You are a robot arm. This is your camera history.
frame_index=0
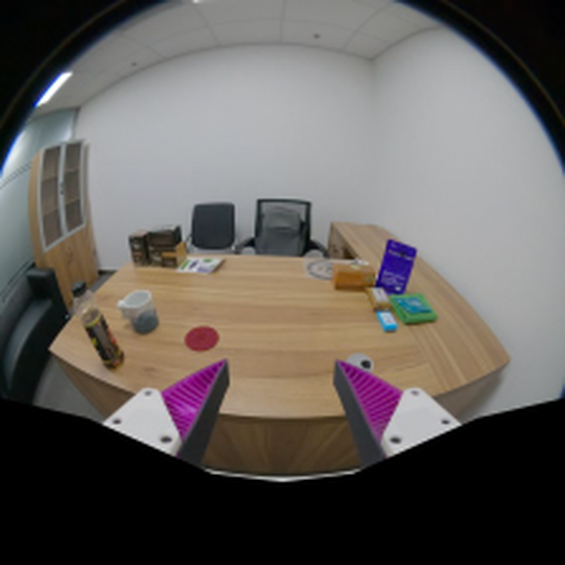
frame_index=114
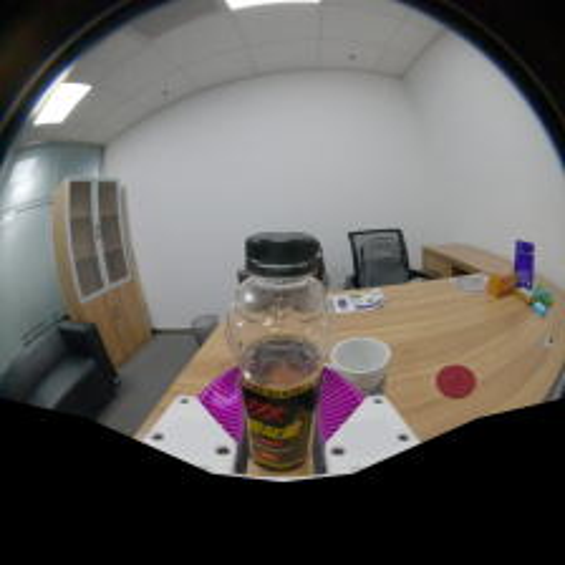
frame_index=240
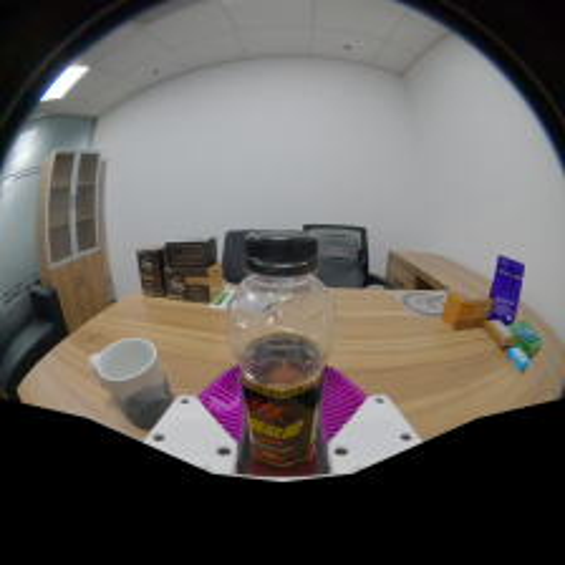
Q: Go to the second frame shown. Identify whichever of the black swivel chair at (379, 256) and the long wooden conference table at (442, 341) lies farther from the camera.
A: The black swivel chair.
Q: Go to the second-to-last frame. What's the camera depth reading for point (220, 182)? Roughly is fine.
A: 1.75 meters.
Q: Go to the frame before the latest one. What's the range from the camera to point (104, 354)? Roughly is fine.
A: 1.16 meters.
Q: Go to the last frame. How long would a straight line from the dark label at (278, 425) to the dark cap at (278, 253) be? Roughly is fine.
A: 0.10 meters.
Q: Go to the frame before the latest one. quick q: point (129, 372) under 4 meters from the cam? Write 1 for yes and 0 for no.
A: 1
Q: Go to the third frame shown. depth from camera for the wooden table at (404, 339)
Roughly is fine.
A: 0.40 meters.
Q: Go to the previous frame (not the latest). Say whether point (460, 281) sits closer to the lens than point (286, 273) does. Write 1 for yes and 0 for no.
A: 0
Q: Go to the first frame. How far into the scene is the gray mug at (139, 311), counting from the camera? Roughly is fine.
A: 0.48 meters.
